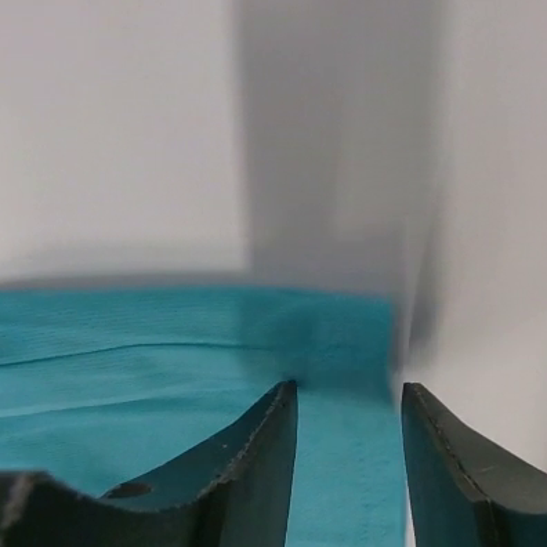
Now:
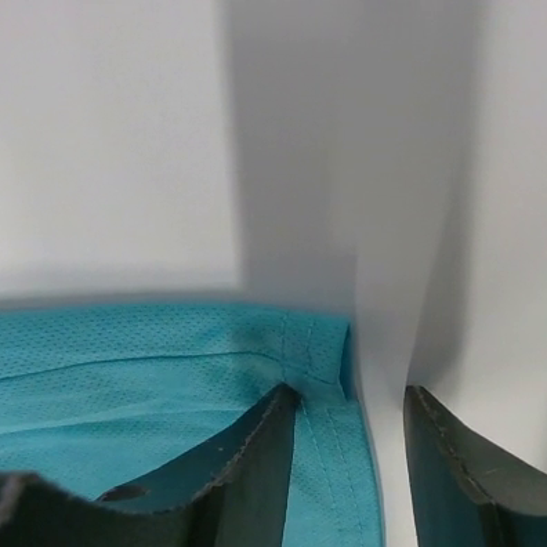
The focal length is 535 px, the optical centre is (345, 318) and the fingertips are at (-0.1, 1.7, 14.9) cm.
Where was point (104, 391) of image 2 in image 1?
[148, 372]
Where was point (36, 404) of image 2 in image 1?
[82, 382]
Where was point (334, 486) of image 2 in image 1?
[356, 463]
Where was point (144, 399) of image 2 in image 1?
[185, 380]
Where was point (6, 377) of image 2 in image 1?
[55, 356]
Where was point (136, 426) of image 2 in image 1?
[176, 403]
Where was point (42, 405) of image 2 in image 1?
[88, 384]
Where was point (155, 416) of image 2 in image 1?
[195, 394]
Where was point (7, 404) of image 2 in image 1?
[55, 382]
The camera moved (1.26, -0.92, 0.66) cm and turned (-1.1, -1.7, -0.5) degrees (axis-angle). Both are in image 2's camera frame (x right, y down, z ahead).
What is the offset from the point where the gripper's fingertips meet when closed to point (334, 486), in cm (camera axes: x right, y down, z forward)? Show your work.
Same point in image 1: (356, 463)
Lens distortion: small
With the camera's turn undone = (356, 463) rotated by (1.1, 1.7, 0.5) degrees = (371, 452)
Shift in x = 371 - 334 = 37 px
Pixels from centre = 371 - 345 = 26 px
Depth = (focal length * move right - pixels from centre * move ahead) / shift = (535 * 1.26 - 26 * 0.66) / 37 = (674.1 - 17.16) / 37 = 656.94 / 37 = 17.8 cm
Right of the camera = (x - centre x) * depth / focal length = (334 - 345) * 17.8 / 535 = -0.4 cm
Down from the camera = (y - centre y) * depth / focal length = (486 - 318) * 17.8 / 535 = 5.6 cm
From the fingertips = (right, down, depth) - fingertips = (-0.4, 5.6, 17.8) - (-0.1, 1.7, 14.9) = (-0.3, 3.9, 2.9) cm
Between the fingers? no
